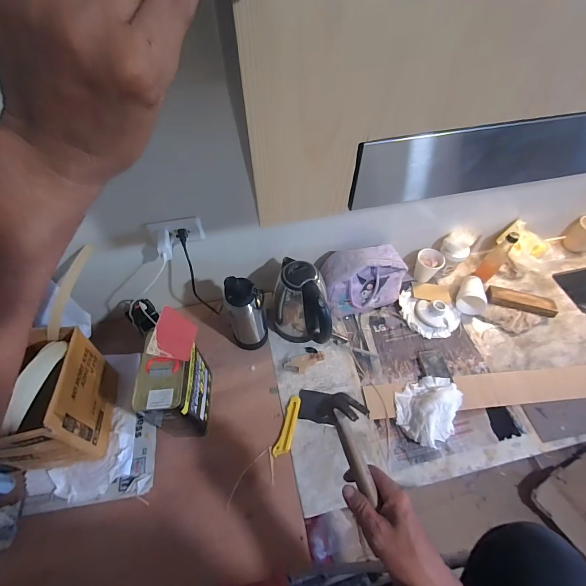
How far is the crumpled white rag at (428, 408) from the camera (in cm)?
76.9
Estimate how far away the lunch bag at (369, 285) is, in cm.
90.2
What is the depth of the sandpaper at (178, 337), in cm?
62.9
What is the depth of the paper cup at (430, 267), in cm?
97.5
